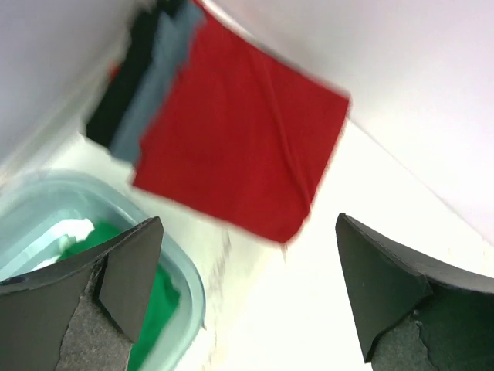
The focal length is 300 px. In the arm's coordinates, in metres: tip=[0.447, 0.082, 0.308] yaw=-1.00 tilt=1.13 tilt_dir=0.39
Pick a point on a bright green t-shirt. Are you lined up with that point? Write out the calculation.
Bright green t-shirt: pixel (167, 297)
Where the gripper would land, going straight down: (173, 243)
Offset right in the picture ≈ -0.009 m
Offset up in the picture ≈ -0.066 m
Picture right, in the arm's axes = (cos(yaw), sin(yaw)) = (cos(-1.00), sin(-1.00)) = (0.540, -0.841)
Picture up, in the arm's axes = (-sin(yaw), cos(yaw)) = (0.841, 0.540)
Move = offset right × picture right + offset up × picture up = -0.009 × (0.540, -0.841) + (-0.066) × (0.841, 0.540) = (-0.060, -0.028) m
Target = tip + move = (0.447, 0.082) + (-0.060, -0.028) = (0.387, 0.054) m
Length of the move = √((-0.060)² + (-0.028)²) = 0.066 m
Lined up (within 0.02 m)? 0.066 ≥ 0.02, so no
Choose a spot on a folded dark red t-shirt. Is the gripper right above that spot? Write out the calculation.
Folded dark red t-shirt: pixel (240, 147)
Where the gripper would land, going straight down: (173, 243)
Offset right in the picture ≈ 0.059 m
Offset up in the picture ≈ 0.111 m
Picture right, in the arm's axes = (cos(yaw), sin(yaw)) = (cos(-1.00), sin(-1.00)) = (0.540, -0.841)
Picture up, in the arm's axes = (-sin(yaw), cos(yaw)) = (0.841, 0.540)
Move = offset right × picture right + offset up × picture up = 0.059 × (0.540, -0.841) + 0.111 × (0.841, 0.540) = (0.125, 0.010) m
Target = tip + move = (0.447, 0.082) + (0.125, 0.010) = (0.572, 0.092) m
Length of the move = √(0.125² + 0.010²) = 0.125 m
Lined up (within 0.02 m)? 0.125 ≥ 0.02, so no
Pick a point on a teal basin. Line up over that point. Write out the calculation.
Teal basin: pixel (93, 188)
Where the gripper would land, going straight down: (173, 243)
Offset right in the picture ≈ -0.099 m
Offset up in the picture ≈ 0.057 m
Picture right, in the arm's axes = (cos(yaw), sin(yaw)) = (cos(-1.00), sin(-1.00)) = (0.540, -0.841)
Picture up, in the arm's axes = (-sin(yaw), cos(yaw)) = (0.841, 0.540)
Move = offset right × picture right + offset up × picture up = -0.099 × (0.540, -0.841) + 0.057 × (0.841, 0.540) = (-0.006, 0.114) m
Target = tip + move = (0.447, 0.082) + (-0.006, 0.114) = (0.441, 0.196) m
Length of the move = √((-0.006)² + 0.114²) = 0.114 m
Lined up before moving (within 0.02 m)? 0.114 ≥ 0.02, so no
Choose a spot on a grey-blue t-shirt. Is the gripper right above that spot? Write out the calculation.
Grey-blue t-shirt: pixel (159, 73)
Where the gripper would land, going straight down: (173, 243)
Offset right in the picture ≈ -0.039 m
Offset up in the picture ≈ 0.189 m
Picture right, in the arm's axes = (cos(yaw), sin(yaw)) = (cos(-1.00), sin(-1.00)) = (0.540, -0.841)
Picture up, in the arm's axes = (-sin(yaw), cos(yaw)) = (0.841, 0.540)
Move = offset right × picture right + offset up × picture up = -0.039 × (0.540, -0.841) + 0.189 × (0.841, 0.540) = (0.138, 0.135) m
Target = tip + move = (0.447, 0.082) + (0.138, 0.135) = (0.585, 0.217) m
Length of the move = √(0.138² + 0.135²) = 0.193 m
Lined up (within 0.02 m)? 0.193 ≥ 0.02, so no
